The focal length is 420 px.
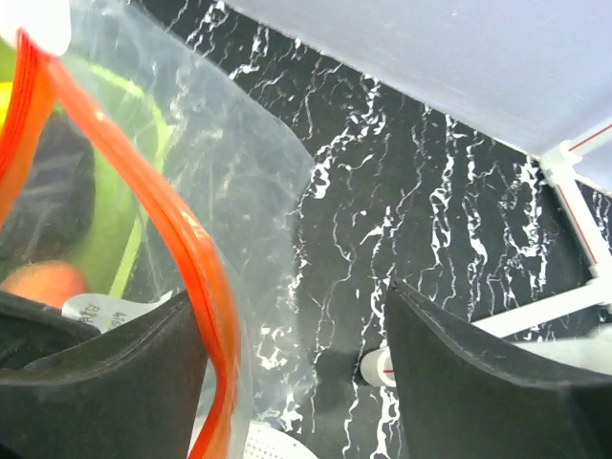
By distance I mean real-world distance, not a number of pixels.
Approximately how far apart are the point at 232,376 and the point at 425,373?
59mm

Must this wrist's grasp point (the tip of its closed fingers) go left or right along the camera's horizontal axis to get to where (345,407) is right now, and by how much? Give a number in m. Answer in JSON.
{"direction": "right", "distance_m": 0.047}

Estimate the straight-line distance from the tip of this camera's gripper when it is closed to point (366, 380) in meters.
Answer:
0.295

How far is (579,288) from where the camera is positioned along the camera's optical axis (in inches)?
20.46

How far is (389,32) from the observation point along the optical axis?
500mm

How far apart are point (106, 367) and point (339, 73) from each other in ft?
1.724

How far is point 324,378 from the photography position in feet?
1.331

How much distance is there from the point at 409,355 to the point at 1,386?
0.316 ft

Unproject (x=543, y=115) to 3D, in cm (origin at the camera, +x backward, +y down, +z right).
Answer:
(-55.6, -15.3, 31.9)

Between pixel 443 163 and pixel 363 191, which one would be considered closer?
pixel 363 191

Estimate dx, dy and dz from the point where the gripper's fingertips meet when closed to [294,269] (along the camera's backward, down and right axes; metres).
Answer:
(-0.283, 0.022, -0.004)

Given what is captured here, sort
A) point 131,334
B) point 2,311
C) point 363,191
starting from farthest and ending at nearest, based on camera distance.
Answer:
point 363,191 → point 2,311 → point 131,334

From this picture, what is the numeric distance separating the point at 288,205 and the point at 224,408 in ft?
1.104

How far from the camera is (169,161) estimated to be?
42.7cm

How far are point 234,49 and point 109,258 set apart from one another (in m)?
0.294

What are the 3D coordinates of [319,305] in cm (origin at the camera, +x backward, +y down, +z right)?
(-42.8, 7.9, 1.4)

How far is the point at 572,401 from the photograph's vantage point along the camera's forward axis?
0.046 m

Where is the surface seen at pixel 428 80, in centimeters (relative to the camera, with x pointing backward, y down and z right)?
(-54.8, -19.6, 16.2)

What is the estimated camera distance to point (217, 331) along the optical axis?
12.3 centimetres

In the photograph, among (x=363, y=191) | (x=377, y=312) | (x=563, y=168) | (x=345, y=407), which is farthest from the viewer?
(x=563, y=168)

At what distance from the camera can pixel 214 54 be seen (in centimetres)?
48.8

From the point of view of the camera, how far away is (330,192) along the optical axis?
47.6 cm

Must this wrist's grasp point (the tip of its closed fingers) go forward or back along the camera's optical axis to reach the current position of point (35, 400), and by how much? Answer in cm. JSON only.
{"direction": "back", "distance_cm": 9.9}

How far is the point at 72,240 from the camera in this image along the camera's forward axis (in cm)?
34.8

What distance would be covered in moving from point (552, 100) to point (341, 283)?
368mm

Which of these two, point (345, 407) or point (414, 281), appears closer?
point (345, 407)

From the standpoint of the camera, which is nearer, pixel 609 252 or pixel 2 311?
pixel 2 311
